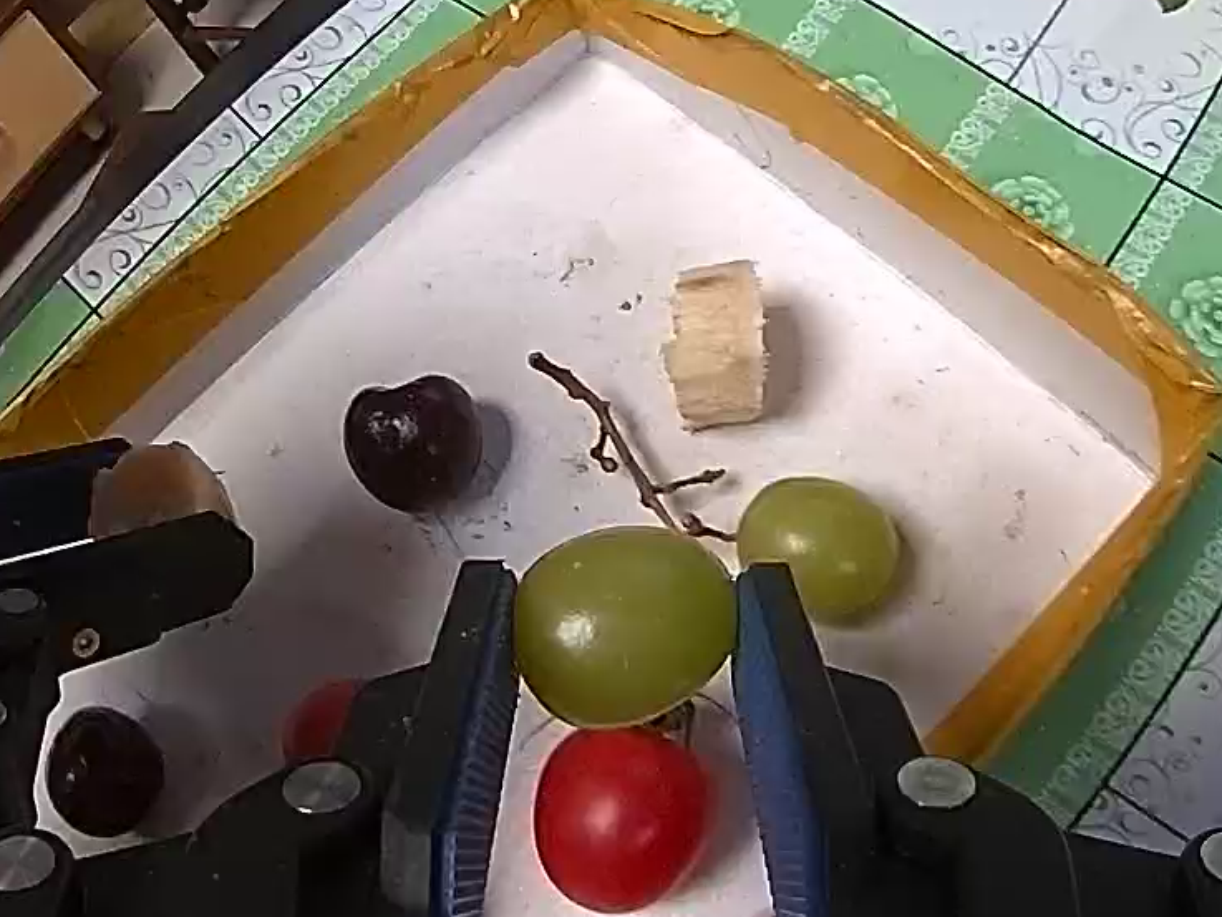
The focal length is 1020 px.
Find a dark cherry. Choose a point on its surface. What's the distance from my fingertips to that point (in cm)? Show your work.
Where the fingertips would meet: pixel (626, 612), depth ≈ 12.9 cm
Dark cherry: pixel (410, 443), depth ≈ 20.3 cm
Forward = object depth − fingertip depth = 20.3 − 12.9 = 7.4 cm
Right of the fingertips ≈ -4.3 cm
Down from the fingertips ≈ -1.4 cm
Straight-line distance = √(forward² + right² + down²) = √(7.4² + (-4.3)² + (-1.4)²) = 8.7 cm
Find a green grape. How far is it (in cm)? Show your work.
Pixel: (622, 614)
Edges: (625, 528), (625, 723)
Apparent span = 723 − 528 = 195 px
Physical span ≈ 2.3 cm
Depth = focal length × physical span ÷ apparent span = 1020 × 2.3 ÷ 195 = 12.0 cm
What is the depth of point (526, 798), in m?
0.18
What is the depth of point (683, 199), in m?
0.24
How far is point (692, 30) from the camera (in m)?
0.21
